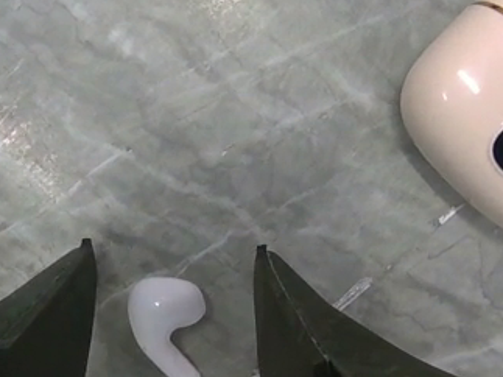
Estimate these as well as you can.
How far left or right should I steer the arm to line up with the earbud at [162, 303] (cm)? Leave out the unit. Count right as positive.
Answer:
-0.2
